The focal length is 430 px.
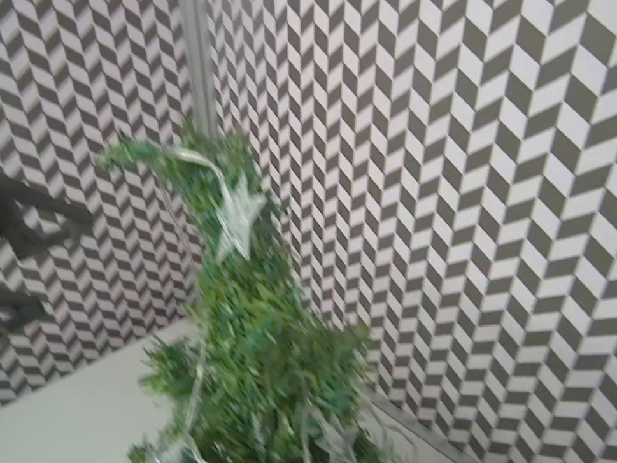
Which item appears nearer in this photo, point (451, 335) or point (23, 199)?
point (23, 199)

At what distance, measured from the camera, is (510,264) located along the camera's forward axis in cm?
47.1

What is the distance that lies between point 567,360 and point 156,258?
0.656 metres

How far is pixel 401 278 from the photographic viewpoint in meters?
0.575

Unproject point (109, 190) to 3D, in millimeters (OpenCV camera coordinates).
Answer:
(-347, -66, 706)

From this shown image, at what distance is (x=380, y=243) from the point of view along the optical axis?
58.4cm

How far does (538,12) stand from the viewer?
1.328ft

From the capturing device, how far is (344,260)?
646 mm

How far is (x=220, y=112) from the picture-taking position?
30.35 inches

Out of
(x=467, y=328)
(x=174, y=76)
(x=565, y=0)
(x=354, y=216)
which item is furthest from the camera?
(x=174, y=76)

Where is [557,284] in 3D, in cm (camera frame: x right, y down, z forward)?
(22.6, 4.9, 44.5)

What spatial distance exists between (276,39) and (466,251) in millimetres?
362

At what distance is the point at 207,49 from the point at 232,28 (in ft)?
0.273

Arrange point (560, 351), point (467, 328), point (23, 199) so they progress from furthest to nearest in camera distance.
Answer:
point (467, 328)
point (560, 351)
point (23, 199)

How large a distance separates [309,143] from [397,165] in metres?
0.145

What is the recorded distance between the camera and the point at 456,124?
1.559ft

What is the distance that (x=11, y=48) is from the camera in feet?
1.813

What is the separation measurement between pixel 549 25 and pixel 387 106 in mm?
161

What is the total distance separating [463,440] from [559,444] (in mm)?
119

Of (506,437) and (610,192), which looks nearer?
(610,192)

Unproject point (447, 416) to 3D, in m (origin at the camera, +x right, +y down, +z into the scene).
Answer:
(0.177, 0.227, 0.580)

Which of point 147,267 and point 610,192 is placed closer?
point 610,192

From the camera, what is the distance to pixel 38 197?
0.311 meters
